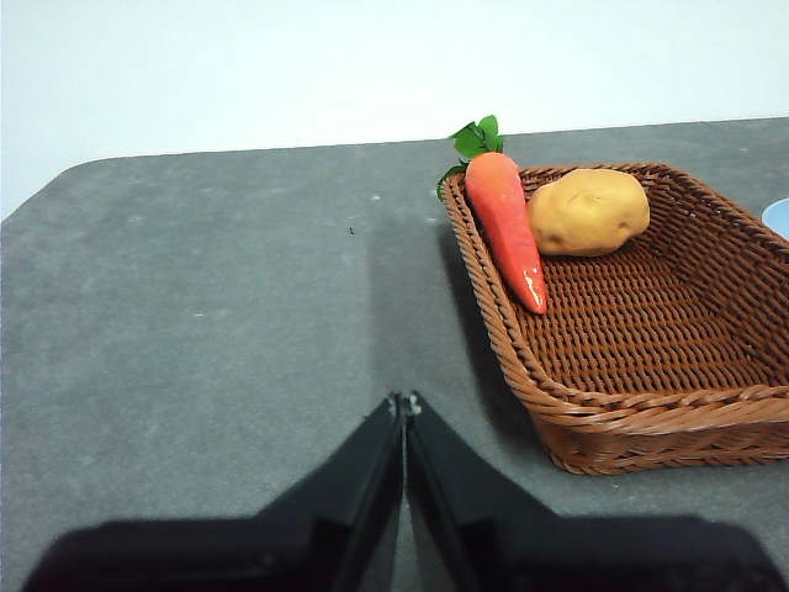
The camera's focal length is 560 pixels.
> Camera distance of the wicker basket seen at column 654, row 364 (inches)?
About 12.7 inches
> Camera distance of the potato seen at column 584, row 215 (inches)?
About 15.6 inches
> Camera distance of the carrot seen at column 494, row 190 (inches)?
About 15.9 inches
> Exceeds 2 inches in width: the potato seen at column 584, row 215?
Yes
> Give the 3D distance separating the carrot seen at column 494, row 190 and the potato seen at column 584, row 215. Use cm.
About 6.5 centimeters
